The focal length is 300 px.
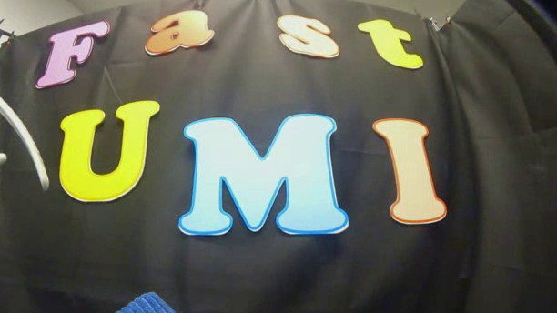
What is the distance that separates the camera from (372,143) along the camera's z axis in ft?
2.301

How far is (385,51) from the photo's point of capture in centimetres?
88.4

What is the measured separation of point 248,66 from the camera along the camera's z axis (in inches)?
31.41

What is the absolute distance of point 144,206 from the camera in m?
0.612

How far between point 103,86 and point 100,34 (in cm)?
31.5

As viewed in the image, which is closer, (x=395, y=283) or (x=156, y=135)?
(x=395, y=283)

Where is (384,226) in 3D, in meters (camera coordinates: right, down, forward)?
(0.246, 0.159, 0.614)

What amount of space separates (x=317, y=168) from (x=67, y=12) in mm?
2615

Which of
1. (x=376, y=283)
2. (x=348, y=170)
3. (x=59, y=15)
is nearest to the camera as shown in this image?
(x=376, y=283)

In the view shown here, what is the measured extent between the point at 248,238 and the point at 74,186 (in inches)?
19.79

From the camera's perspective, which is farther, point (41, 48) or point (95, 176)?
point (41, 48)

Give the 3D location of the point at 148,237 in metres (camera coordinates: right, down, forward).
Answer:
(-0.282, 0.197, 0.571)

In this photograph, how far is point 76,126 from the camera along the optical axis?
28.76 inches

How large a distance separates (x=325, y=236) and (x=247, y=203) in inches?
7.13

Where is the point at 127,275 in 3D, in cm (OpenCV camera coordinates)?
(-32.0, 28.8, 52.0)

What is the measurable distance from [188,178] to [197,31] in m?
0.588

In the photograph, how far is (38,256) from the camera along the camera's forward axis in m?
0.522

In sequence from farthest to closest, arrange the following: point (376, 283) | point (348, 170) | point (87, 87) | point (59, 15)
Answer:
1. point (59, 15)
2. point (87, 87)
3. point (348, 170)
4. point (376, 283)

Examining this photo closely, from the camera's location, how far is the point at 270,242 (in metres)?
0.566

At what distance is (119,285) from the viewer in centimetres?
50.6

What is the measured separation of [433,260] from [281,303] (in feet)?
1.318

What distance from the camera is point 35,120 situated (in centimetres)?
73.2

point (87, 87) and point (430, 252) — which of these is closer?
point (430, 252)
